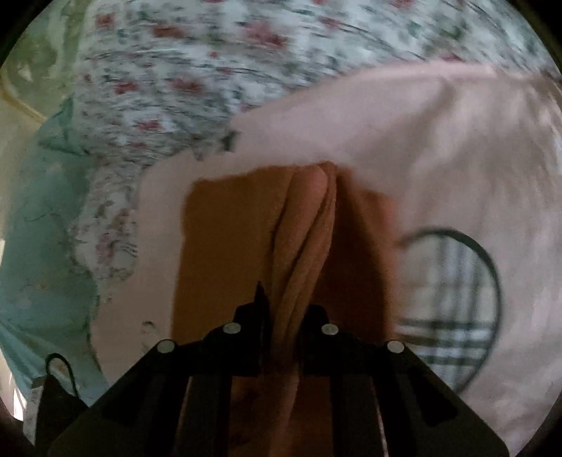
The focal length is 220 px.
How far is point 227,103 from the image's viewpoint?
275 millimetres

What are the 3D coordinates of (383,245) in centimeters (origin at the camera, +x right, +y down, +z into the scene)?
(5.8, 0.8, 11.1)

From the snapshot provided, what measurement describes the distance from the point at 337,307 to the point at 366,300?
18 millimetres

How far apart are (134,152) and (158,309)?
0.410m

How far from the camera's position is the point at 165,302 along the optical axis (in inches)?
12.27

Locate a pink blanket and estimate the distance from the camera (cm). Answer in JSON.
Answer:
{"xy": [439, 158], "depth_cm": 11.5}

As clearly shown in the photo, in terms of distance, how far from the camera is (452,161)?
113 mm

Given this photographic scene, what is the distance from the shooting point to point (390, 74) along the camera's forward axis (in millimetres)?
155

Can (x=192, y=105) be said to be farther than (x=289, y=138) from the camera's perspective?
Yes

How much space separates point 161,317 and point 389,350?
0.362m

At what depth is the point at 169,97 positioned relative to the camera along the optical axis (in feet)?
0.872

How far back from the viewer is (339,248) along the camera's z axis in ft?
0.409

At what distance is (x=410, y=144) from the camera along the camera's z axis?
0.132 meters

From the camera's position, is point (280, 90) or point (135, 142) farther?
point (135, 142)

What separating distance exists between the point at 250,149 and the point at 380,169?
6.25 inches

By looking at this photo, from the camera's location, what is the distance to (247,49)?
18.2 cm

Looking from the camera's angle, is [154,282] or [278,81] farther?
[154,282]

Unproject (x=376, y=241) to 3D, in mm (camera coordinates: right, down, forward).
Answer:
(54, 5, 112)
